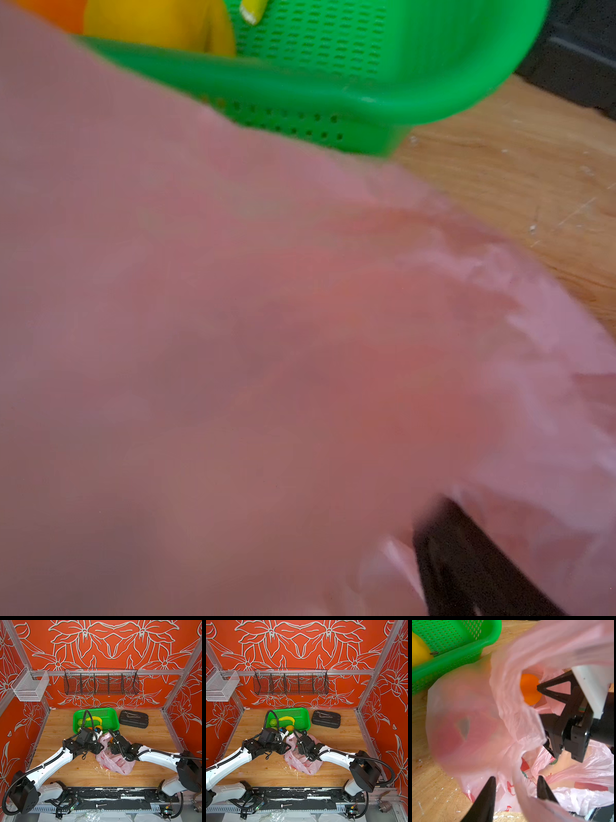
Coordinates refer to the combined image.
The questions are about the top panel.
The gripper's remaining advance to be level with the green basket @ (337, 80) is 0.078 metres.
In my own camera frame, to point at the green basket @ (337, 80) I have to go up.
